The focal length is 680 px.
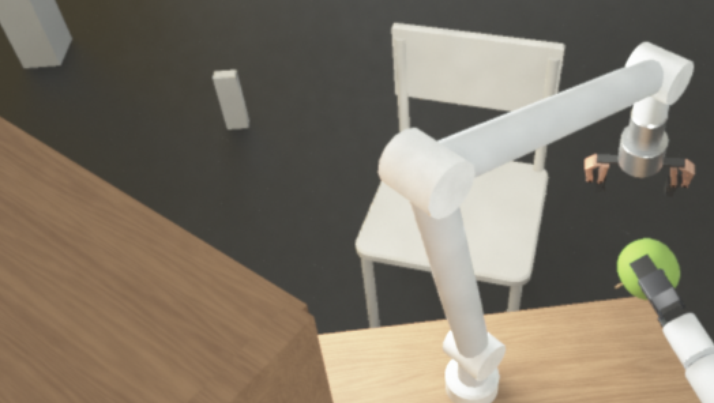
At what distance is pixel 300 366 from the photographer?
1.101 feet

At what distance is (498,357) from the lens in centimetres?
80.9

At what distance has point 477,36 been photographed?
1597mm

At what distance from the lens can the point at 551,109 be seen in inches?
23.94

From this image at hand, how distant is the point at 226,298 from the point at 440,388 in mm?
613

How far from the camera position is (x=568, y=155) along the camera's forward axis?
8.252 ft

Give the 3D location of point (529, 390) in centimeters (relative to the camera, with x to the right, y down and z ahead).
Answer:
(22.8, 25.0, 87.4)

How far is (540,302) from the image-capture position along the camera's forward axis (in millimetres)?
2056

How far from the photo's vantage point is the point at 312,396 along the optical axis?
0.360 m

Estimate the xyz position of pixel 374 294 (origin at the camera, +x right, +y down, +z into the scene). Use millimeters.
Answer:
(46, 247, 1797)

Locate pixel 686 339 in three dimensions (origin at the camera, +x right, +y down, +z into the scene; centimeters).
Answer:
(33.4, 14.1, 65.4)

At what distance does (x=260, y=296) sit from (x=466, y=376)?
55.6 centimetres

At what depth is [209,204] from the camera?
2494mm

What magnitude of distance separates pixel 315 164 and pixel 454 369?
1.792 meters

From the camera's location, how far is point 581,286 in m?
2.084
